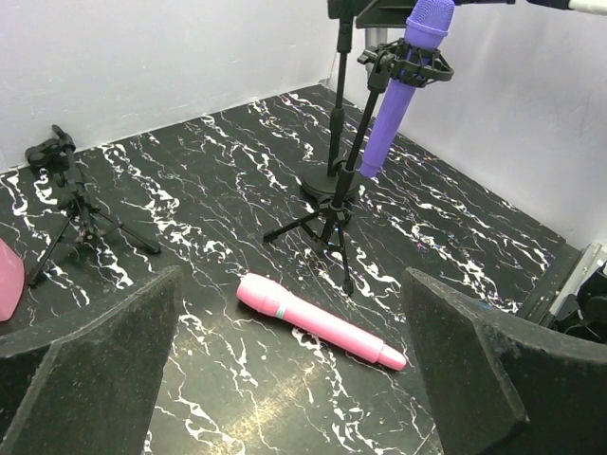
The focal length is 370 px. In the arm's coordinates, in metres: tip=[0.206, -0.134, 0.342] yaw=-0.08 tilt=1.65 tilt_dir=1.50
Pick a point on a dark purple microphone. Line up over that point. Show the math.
Dark purple microphone: pixel (429, 23)
Spot straight below the gripper: below the picture
Gap right in the picture ≈ 0.148 m
Gap up in the picture ≈ 0.358 m
Picture right, in the arm's axes = (cos(yaw), sin(yaw)) = (cos(-0.08), sin(-0.08)) = (0.997, -0.080)
Picture up, in the arm's axes = (-sin(yaw), cos(yaw)) = (0.080, 0.997)
Move = gap right * picture right + gap up * picture up = 0.148 * (0.997, -0.080) + 0.358 * (0.080, 0.997) = (0.176, 0.345) m
Target = tip + move = (0.206, -0.134) + (0.176, 0.345) = (0.382, 0.211) m
Length of the move = sqrt(0.176^2 + 0.345^2) = 0.387 m
Lined up already (within 0.02 m)? 0.387 >= 0.02, so no
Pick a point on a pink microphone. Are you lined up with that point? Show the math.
Pink microphone: pixel (258, 291)
Spot straight below the gripper: below the picture
Gap right in the picture ≈ 0.005 m
Gap up in the picture ≈ 0.192 m
Picture right, in the arm's axes = (cos(yaw), sin(yaw)) = (cos(-0.08), sin(-0.08)) = (0.997, -0.080)
Picture up, in the arm's axes = (-sin(yaw), cos(yaw)) = (0.080, 0.997)
Move = gap right * picture right + gap up * picture up = 0.005 * (0.997, -0.080) + 0.192 * (0.080, 0.997) = (0.020, 0.191) m
Target = tip + move = (0.206, -0.134) + (0.020, 0.191) = (0.226, 0.057) m
Length of the move = sqrt(0.020^2 + 0.191^2) = 0.192 m
Lined up (within 0.02 m)? 0.192 >= 0.02, so no
